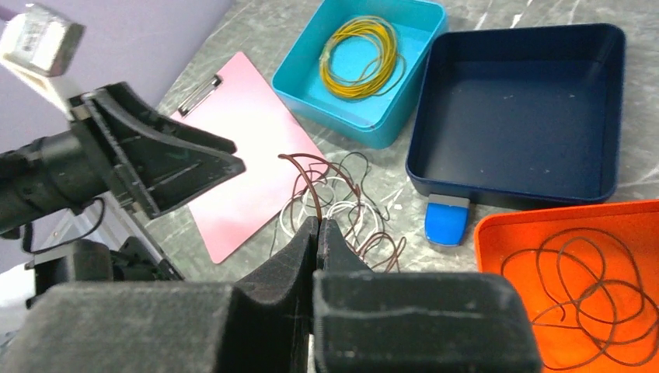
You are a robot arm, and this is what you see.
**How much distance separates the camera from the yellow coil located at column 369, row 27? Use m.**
about 0.490 meters

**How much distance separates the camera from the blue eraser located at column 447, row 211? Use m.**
about 0.359 meters

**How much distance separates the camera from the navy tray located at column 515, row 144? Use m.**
about 0.374 meters

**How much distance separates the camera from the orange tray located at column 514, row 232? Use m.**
about 0.345 meters

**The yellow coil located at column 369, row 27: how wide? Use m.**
about 0.116 meters

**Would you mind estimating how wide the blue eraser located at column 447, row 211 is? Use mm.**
about 42 millimeters

